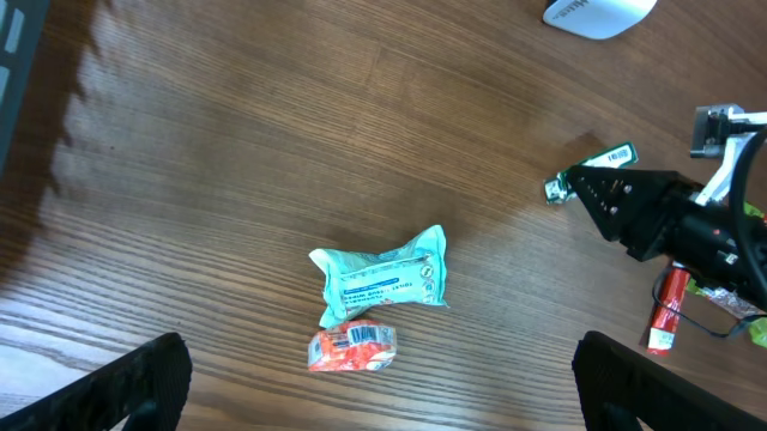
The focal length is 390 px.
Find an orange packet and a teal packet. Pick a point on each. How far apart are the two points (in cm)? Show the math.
Orange packet: pixel (355, 346), depth ≈ 33.0 cm
Teal packet: pixel (398, 275), depth ≈ 33.6 cm
Difference in the image plane ≈ 7.0 cm
Depth difference = 33.6 - 33.0 = 0.6 cm
Straight-line distance = √(difference in the image plane² + depth difference²) = √(7.0² + 0.6²) = 7.0 cm
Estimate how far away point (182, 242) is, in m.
0.33
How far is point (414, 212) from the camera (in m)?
0.38
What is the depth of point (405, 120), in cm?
36.8
